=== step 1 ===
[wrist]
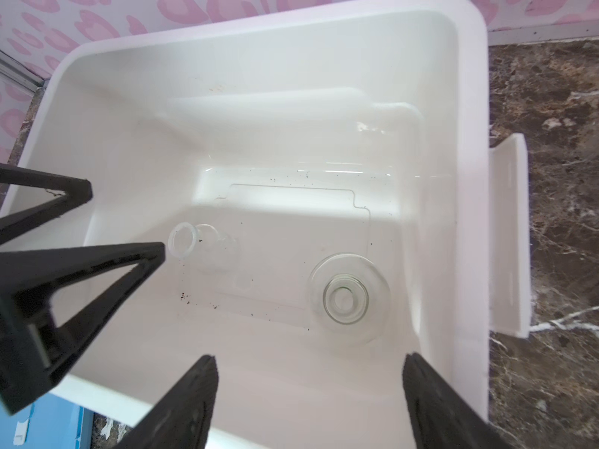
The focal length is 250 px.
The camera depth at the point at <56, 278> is 0.109 m.
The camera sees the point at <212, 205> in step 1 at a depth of 0.352 m.
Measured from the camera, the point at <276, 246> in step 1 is 0.311 m away.
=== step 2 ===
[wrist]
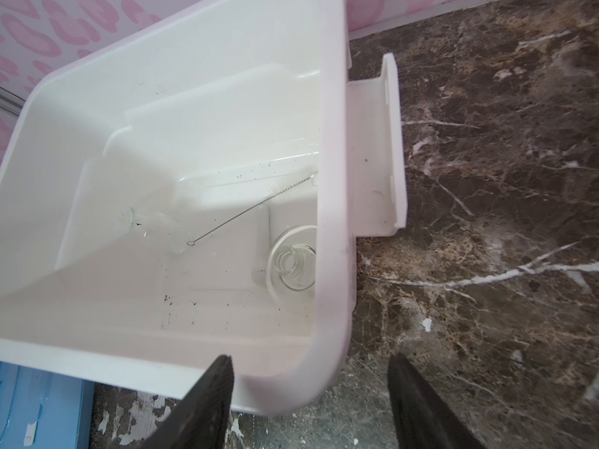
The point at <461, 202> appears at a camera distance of 0.242 m.
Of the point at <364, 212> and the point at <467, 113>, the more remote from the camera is the point at <467, 113>.
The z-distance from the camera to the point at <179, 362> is 0.120 m.
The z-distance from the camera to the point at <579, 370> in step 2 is 0.182 m.
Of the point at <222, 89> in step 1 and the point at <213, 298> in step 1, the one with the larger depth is the point at <213, 298> in step 1.
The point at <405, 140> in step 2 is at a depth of 0.279 m.
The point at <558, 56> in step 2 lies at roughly 0.242 m from the camera.
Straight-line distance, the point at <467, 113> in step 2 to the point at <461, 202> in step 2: 0.094 m.
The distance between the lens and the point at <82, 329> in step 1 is 0.134 m.
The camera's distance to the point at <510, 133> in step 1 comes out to 0.266 m.
